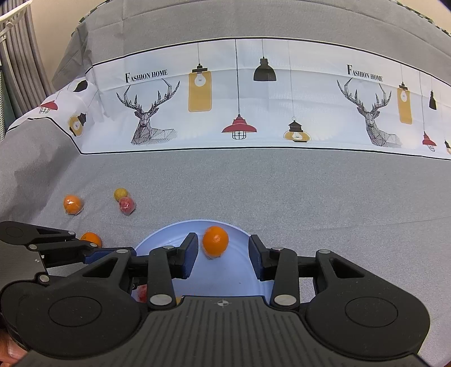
**Question:** If the yellow fruit at pixel (121, 192) were moved to the other side of the orange at pixel (215, 241), which way would it travel in the picture, right or left?
**Answer:** Right.

**Question:** If the arm is centered on the orange at pixel (215, 241) and needs to be centered on the yellow fruit at pixel (121, 192), does it move left or right in the camera view?
**Answer:** Left.

**Question:** Which direction of camera yaw, left or right, would take the red fruit at pixel (127, 207) farther from the middle of the image?
**Answer:** Right.

